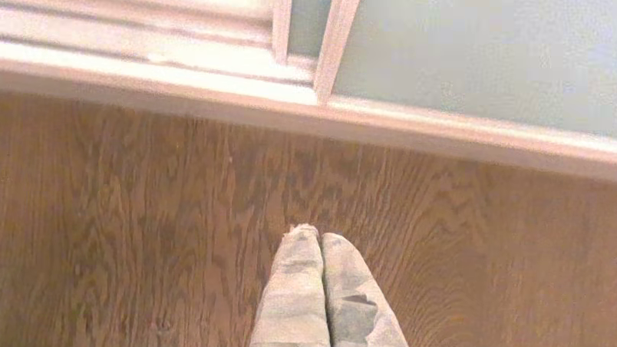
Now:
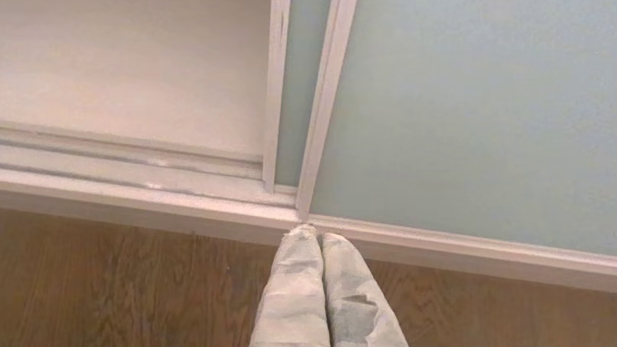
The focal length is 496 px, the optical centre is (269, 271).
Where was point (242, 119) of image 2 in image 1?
out of view
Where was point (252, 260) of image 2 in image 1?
[259, 149]
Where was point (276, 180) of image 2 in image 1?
[290, 49]
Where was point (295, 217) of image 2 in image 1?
[312, 100]
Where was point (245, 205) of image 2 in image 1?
[250, 81]
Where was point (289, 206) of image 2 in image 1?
[305, 83]
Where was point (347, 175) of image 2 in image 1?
[384, 48]
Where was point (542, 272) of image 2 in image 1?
[610, 168]
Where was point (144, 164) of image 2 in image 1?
[121, 24]
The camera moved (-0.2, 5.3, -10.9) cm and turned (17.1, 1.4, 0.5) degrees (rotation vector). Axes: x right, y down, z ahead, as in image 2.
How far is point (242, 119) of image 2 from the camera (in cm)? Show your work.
In image 1: out of view, so can't triangulate
Depth ≈ 74.9 cm
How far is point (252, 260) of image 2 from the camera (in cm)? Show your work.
In image 1: (259, 149)
Lens distortion: small
Without the rotation = (259, 149) rotated by (-17.1, -1.4, -0.5) degrees = (247, 300)
Parallax in y = 300 - 260 = 40 px
Pixels from centre = 300 - 271 = 29 px
Depth = (focal length · move down - pixels from centre · move ahead) / parallax = (496 · 5.3 - 29 · (-10.9)) / 40 = (2628.8 - (-316.1)) / 40 = 2944.9 / 40 = 73.6 cm
